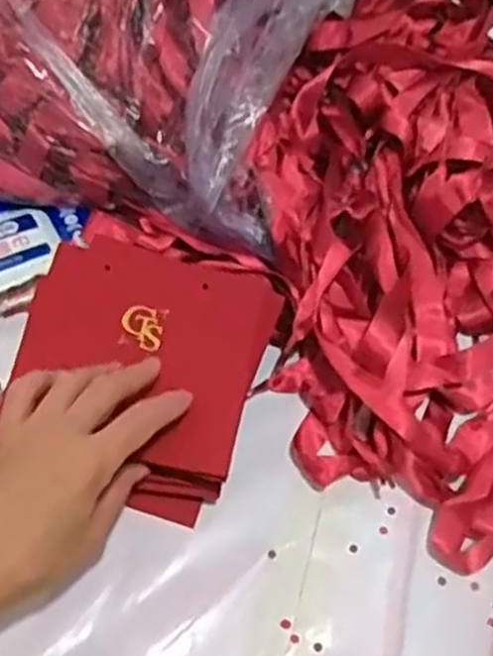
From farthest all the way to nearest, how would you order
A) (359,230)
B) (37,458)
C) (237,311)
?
(359,230), (237,311), (37,458)

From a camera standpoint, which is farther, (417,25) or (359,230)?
(417,25)

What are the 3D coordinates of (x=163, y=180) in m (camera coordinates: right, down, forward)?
(-0.057, -0.099, 0.526)

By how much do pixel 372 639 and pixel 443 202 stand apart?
0.281 metres

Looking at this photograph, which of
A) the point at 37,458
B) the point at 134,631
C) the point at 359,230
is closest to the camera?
the point at 37,458

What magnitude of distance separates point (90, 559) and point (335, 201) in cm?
29.4

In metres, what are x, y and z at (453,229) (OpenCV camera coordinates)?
(0.145, -0.069, 0.561)

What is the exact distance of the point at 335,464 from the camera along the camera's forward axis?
484 mm

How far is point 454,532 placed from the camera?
18.66 inches

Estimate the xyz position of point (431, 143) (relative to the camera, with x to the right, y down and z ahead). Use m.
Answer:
(0.130, -0.130, 0.565)

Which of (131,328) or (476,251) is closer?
(131,328)

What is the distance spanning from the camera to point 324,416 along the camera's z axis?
50.8 cm

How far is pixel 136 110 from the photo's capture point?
51.6cm

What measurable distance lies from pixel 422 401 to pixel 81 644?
0.267m

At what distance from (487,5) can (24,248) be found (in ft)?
1.349

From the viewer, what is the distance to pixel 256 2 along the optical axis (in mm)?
538

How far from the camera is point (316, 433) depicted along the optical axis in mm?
504

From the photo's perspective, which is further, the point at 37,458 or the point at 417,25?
the point at 417,25

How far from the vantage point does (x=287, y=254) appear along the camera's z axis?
53.2 centimetres

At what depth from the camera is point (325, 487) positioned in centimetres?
48.4

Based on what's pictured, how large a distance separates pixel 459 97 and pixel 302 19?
0.127 meters

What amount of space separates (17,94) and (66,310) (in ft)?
0.516

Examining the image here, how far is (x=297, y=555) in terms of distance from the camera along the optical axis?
46.8 centimetres
